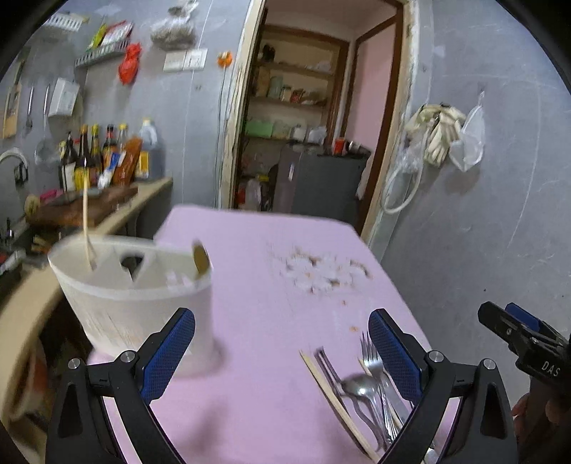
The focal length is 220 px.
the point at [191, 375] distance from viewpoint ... 19.9 cm
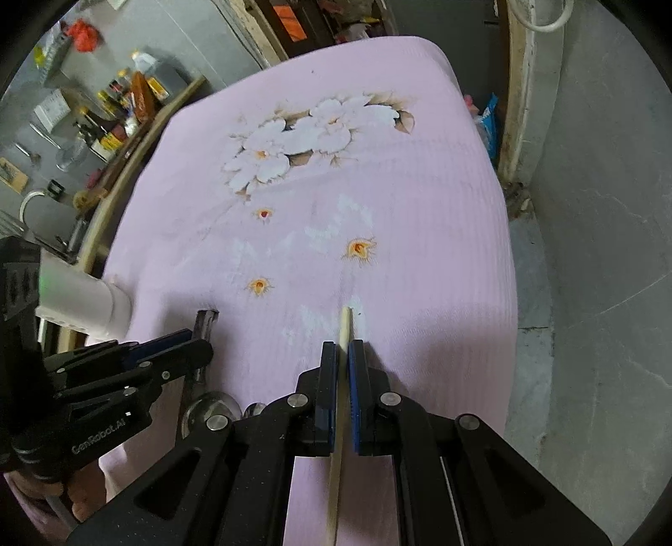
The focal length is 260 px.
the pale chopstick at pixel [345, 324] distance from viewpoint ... 12.5 cm
